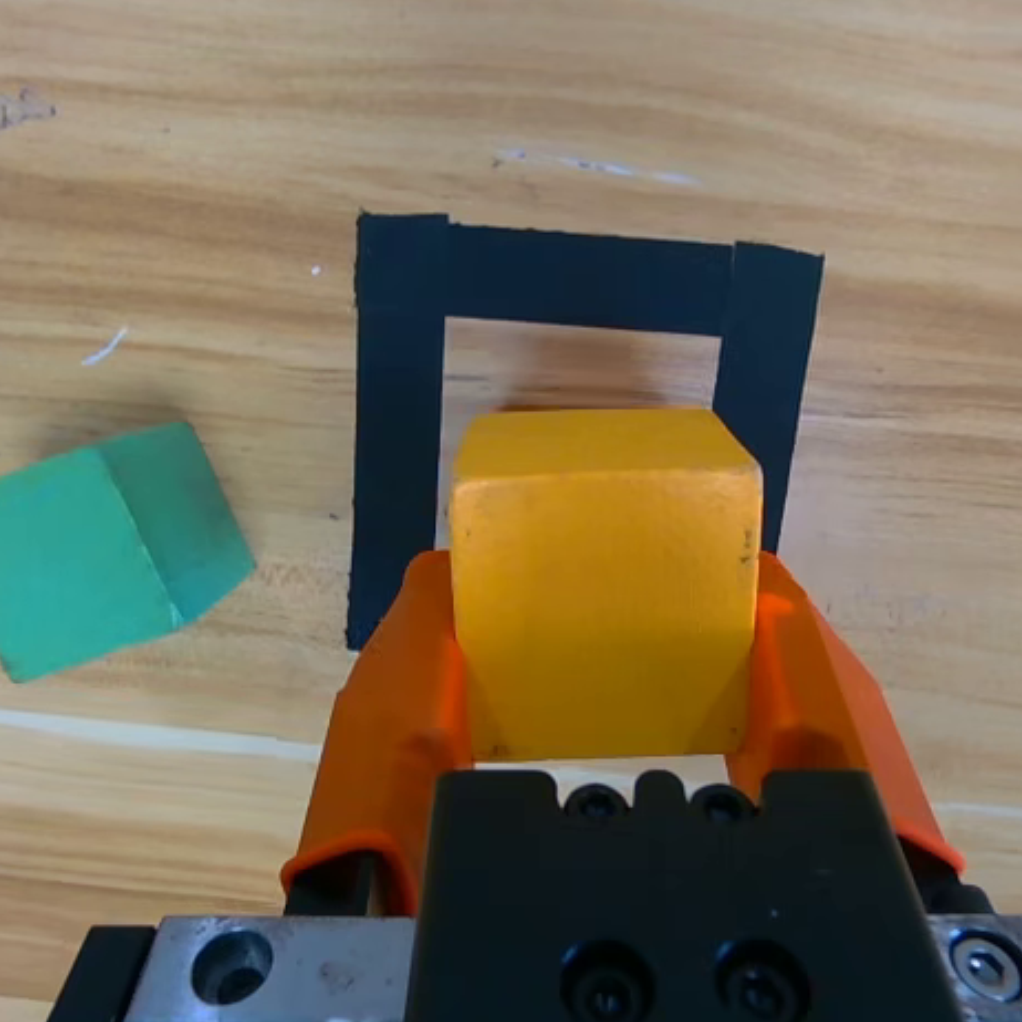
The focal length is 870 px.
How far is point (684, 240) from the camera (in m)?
0.19
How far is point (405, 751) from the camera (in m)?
0.10
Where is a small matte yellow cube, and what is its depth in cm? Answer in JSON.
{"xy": [607, 527], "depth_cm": 10.8}
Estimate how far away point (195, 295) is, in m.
0.20
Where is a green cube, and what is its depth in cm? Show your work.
Location: (105, 547)
Edge pixels: (58, 457), (128, 644)
Size in pixels = √((128 - 58)² + (644 - 457)²) = 200 px
Real size ≈ 3.9 cm
Depth = focal length · real size / size in pixels = 870 · 3.9 / 200 = 17.0 cm
